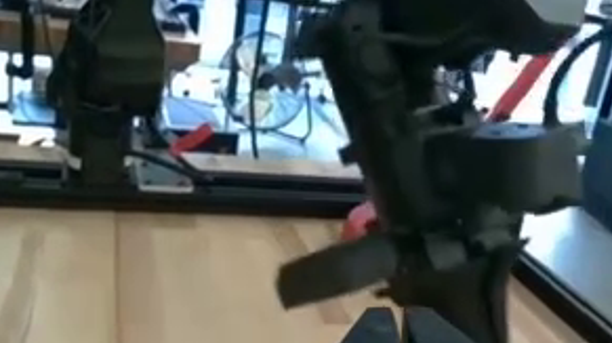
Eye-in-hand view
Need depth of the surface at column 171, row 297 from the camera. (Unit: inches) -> 19.6 in
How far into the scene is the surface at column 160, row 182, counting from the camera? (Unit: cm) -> 65.4 cm
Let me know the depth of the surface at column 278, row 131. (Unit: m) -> 3.970 m
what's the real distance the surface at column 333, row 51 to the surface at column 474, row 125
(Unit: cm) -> 7.7 cm
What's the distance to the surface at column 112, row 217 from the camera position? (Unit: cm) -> 61.6 cm
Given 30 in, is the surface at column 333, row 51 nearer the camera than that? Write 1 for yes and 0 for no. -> 1
